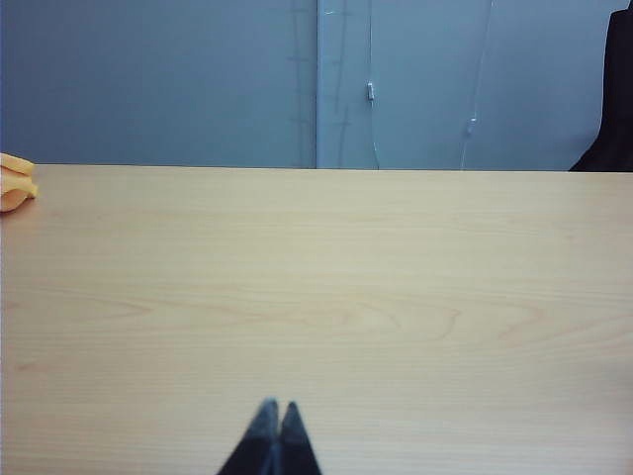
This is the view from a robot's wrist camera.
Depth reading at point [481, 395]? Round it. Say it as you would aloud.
thirty-one centimetres
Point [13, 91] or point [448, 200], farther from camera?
point [13, 91]
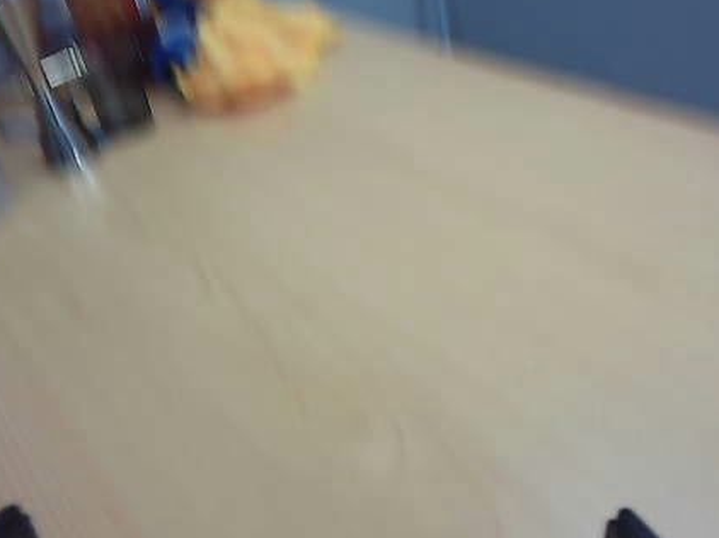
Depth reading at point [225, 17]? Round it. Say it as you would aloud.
eighty-three centimetres
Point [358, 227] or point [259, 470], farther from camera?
point [358, 227]
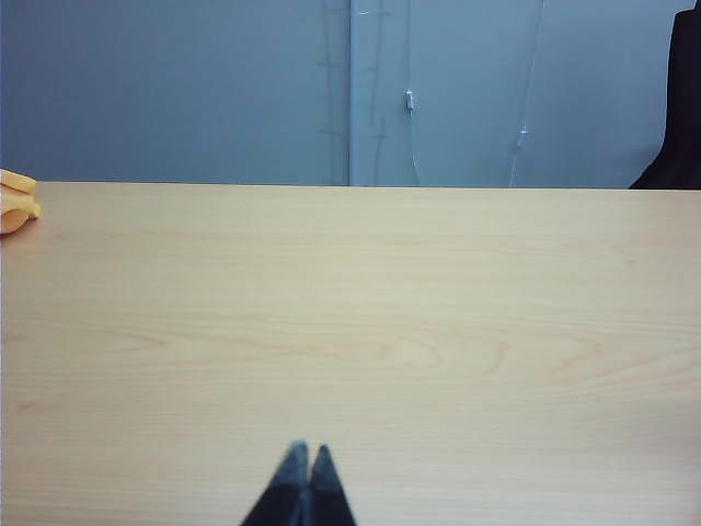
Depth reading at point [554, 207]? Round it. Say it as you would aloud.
sixty-five centimetres
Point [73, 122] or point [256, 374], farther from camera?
point [73, 122]
